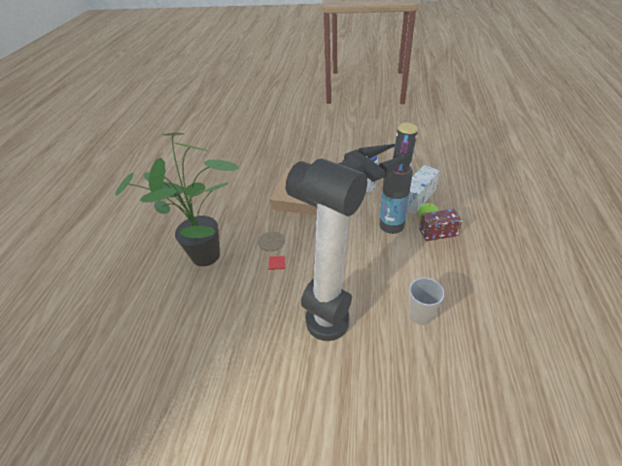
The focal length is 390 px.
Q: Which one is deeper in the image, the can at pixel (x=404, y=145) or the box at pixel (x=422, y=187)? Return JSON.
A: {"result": "box"}
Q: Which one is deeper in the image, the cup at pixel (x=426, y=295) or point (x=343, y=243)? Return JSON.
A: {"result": "cup at pixel (x=426, y=295)"}
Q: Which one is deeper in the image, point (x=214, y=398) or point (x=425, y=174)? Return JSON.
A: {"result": "point (x=425, y=174)"}
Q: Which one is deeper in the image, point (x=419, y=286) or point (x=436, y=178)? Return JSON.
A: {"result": "point (x=436, y=178)"}
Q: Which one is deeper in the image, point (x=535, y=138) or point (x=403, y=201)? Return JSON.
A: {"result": "point (x=535, y=138)"}
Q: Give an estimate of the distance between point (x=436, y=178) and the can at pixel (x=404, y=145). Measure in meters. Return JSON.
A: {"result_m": 0.464}
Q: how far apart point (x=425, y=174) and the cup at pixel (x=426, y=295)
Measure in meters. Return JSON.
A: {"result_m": 0.517}
